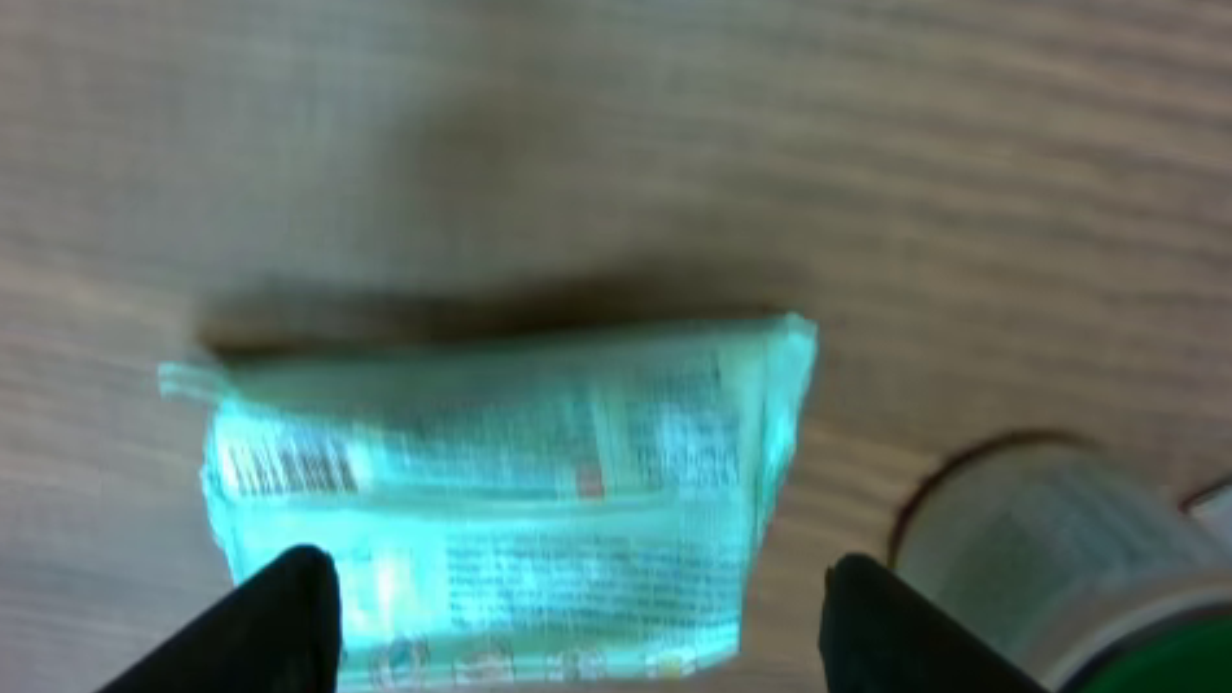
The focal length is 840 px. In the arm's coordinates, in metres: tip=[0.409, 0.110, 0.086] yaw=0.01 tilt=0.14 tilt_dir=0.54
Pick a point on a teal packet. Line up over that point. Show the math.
Teal packet: at (530, 481)
Going straight down, the gripper lands at: (538, 301)
Error right in the image ≈ -0.004 m
Error up in the image ≈ -0.022 m
Image right, in the arm's axes = (cos(yaw), sin(yaw)) = (cos(0.01), sin(0.01)) = (1.000, 0.010)
Image up, in the arm's axes = (-sin(yaw), cos(yaw)) = (-0.010, 1.000)
Move = error right × image right + error up × image up = -0.004 × (1.000, 0.010) + (-0.022) × (-0.010, 1.000) = (-0.004, -0.022) m
Target = tip + move = (0.409, 0.110) + (-0.004, -0.022) = (0.405, 0.088) m
Distance to move = √((-0.004)² + (-0.022)²) = 0.022 m
Lined up before the move (within 0.02 m)? 0.022 ≥ 0.02, so no
